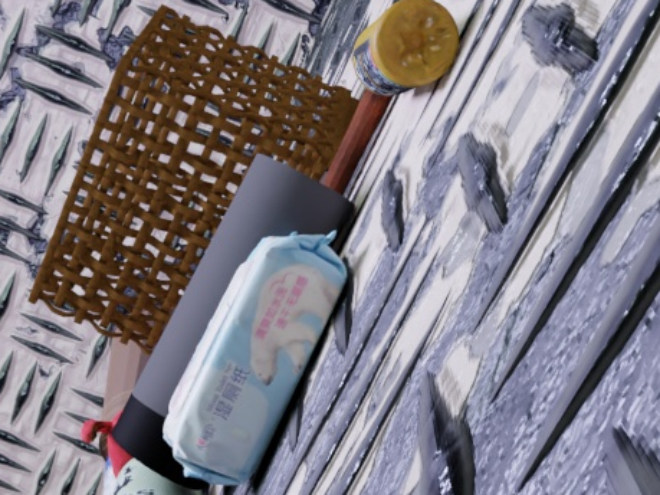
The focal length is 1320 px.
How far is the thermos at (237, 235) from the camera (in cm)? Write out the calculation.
Opposite edges: (307, 177), (150, 469)
True span across the line of sight ~ 24.9 cm
Span in pixels = sqrt((307 - 150)**2 + (469 - 177)**2) = 332 px
Distance from the camera = focal length * true span / span in pixels = 1320 * 24.9 / 332 = 99.0 cm
